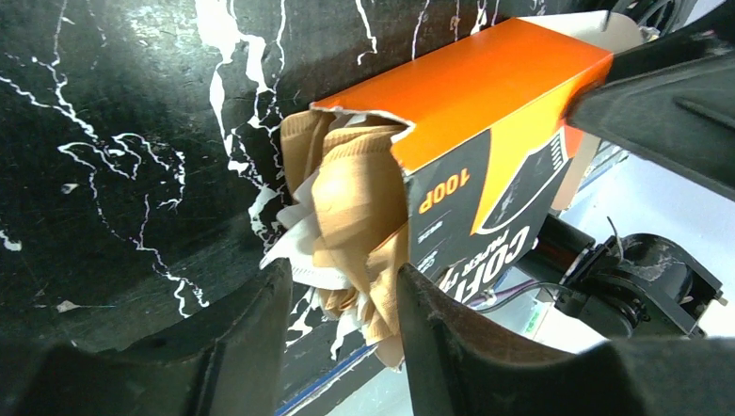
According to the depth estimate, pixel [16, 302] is 11.3 cm from the camera.
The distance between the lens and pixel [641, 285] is 31.7 cm.
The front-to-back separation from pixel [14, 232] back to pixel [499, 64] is 6.9 cm.
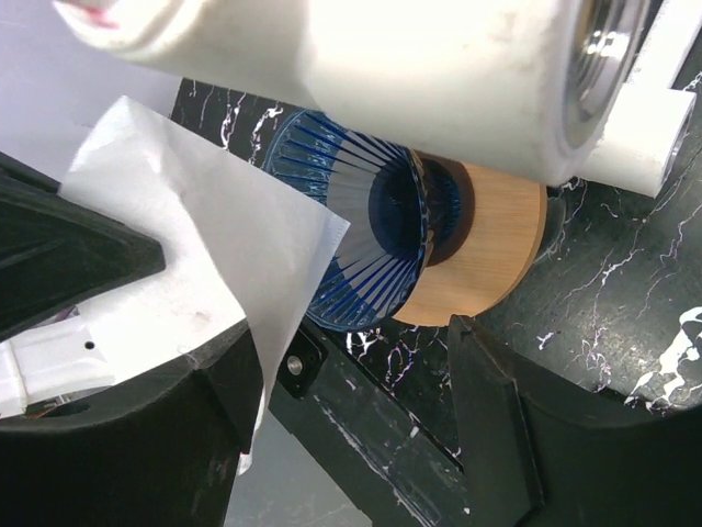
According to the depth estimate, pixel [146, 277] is 17.3 cm from the camera.
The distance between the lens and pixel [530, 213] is 20.2 cm.
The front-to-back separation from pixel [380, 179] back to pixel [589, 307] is 7.3 cm.
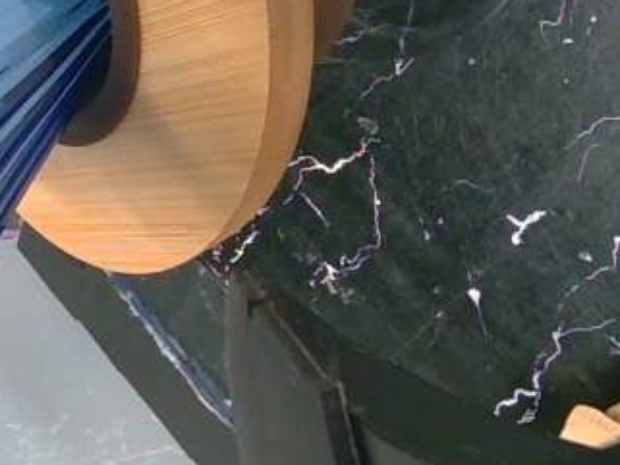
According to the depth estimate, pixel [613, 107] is 25.5 cm from the camera.
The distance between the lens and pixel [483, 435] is 8.0 cm.
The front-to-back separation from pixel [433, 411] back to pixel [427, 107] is 20.2 cm.
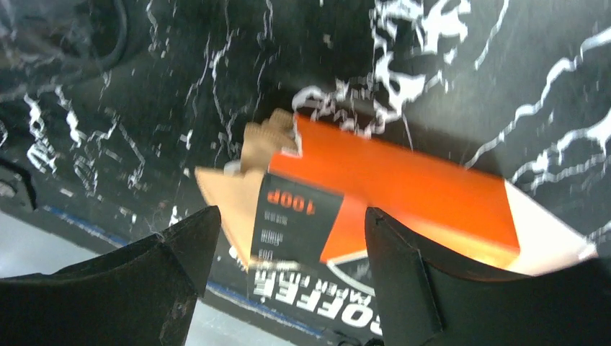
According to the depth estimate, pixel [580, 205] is 18.4 cm from the camera.
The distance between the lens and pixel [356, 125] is 18.6 cm.
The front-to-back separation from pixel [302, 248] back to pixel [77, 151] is 8.4 cm.
